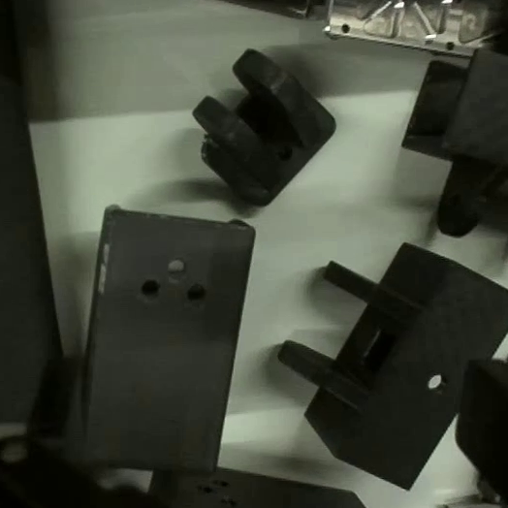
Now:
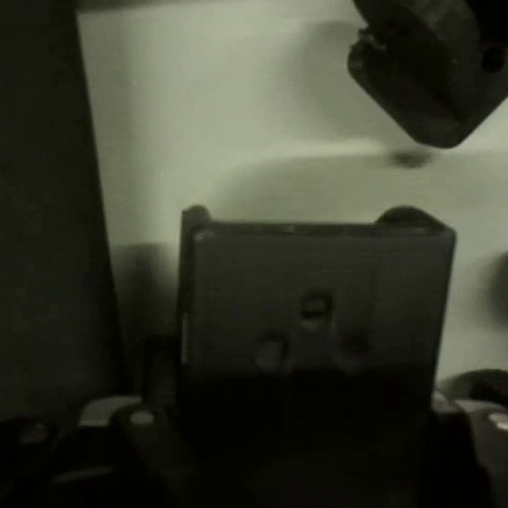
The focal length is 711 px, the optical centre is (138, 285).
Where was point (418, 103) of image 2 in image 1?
[239, 179]
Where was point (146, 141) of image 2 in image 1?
[75, 201]
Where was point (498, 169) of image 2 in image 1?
[299, 218]
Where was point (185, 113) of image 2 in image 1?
[99, 184]
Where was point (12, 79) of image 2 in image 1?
out of view
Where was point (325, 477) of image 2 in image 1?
[178, 403]
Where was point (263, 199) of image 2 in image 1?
hidden
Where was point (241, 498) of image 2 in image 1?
on the gripper
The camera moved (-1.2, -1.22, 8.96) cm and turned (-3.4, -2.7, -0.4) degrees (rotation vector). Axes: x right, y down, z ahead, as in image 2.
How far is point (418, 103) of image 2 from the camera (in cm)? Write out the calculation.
In image 1: (239, 179)
Lens distortion: small
Corrected for the turn = (239, 179) rotated by (3.4, 2.7, 0.4) degrees = (276, 135)
Shift in x = 276 - 418 = -142 px
Pixels from centre = 276 - 138 = 138 px
Depth = (focal length * move right - pixels from centre * move ahead) / shift = (711 * (-1.2) - 138 * 8.96) / (-142) = (-853.2 - 1236.48) / (-142) = -2089.68 / (-142) = 14.7 cm
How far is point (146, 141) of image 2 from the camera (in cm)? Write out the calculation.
In image 1: (75, 201)
Lens distortion: small
Corrected for the turn = (75, 201) rotated by (3.4, 2.7, 0.4) degrees = (109, 158)
Shift in x = 109 - 146 = -37 px
Pixels from centre = 109 - 138 = -29 px
Depth = (focal length * move right - pixels from centre * move ahead) / shift = (711 * (-1.2) - (-29) * 8.96) / (-37) = (-853.2 - (-259.84)) / (-37) = -593.36 / (-37) = 16.0 cm
